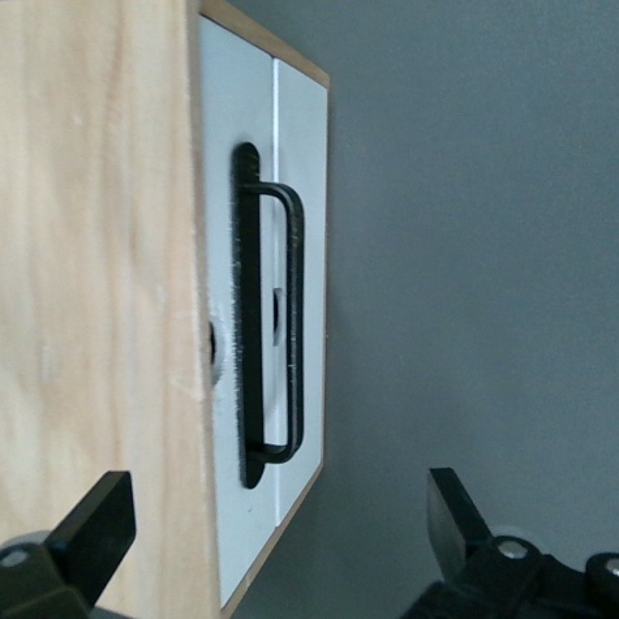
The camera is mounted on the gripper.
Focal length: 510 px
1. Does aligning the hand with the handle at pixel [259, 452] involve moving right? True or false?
False
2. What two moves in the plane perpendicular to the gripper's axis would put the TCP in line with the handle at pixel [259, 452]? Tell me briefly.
You'd move 2.3 centimetres to the left and 3.7 centimetres down.
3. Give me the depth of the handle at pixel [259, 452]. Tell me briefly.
Roughly 31.1 centimetres from the viewpoint.
